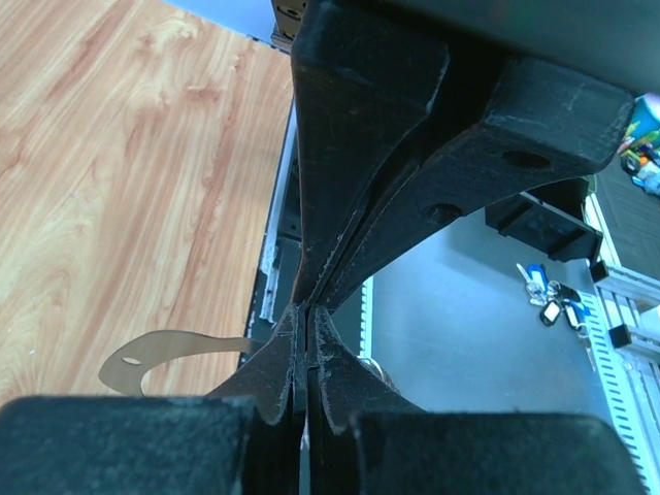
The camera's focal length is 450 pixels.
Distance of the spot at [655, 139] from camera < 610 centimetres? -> Yes.
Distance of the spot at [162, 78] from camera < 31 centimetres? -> No.
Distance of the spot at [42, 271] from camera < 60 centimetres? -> Yes.
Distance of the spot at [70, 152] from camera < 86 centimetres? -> Yes.
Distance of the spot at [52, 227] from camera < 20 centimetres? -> No.
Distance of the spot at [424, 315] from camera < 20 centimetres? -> No.
